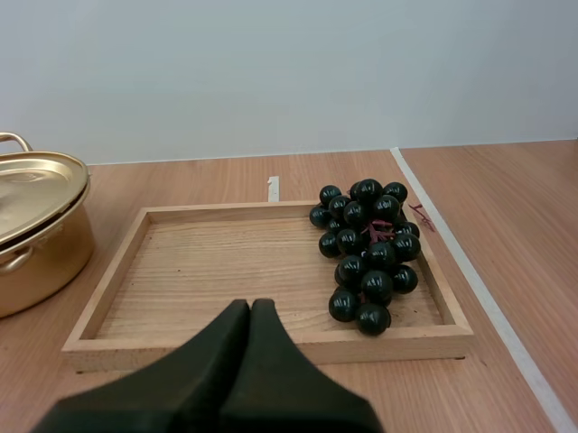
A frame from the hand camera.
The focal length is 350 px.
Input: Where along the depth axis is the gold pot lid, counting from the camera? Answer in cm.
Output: 29.3 centimeters
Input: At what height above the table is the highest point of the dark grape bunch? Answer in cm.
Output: 6.4 centimeters
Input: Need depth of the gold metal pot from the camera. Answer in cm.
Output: 25.4 centimeters
